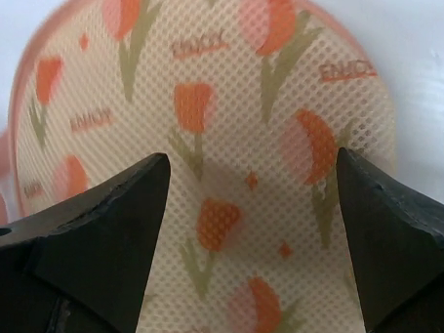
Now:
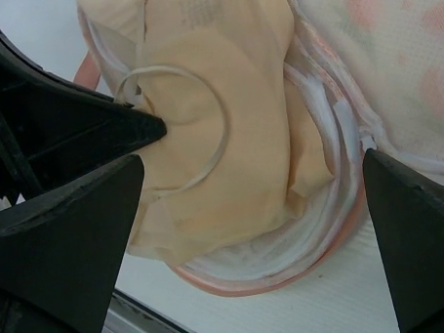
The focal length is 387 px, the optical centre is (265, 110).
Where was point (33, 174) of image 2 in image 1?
moved
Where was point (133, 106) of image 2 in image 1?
moved
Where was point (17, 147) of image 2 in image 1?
moved
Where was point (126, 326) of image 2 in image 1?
out of view
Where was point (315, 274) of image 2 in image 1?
out of view
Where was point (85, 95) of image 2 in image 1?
moved
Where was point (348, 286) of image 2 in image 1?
out of view
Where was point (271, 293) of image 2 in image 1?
out of view
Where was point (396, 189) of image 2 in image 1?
on the gripper
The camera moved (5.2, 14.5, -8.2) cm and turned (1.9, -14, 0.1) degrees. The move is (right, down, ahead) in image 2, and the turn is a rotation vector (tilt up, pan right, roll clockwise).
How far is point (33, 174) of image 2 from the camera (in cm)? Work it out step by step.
Match in image 1: it moved, so can't triangulate
Estimated depth: about 19.9 cm
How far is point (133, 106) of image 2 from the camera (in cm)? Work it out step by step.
Match in image 1: it moved, so can't triangulate
Estimated depth: about 24.1 cm
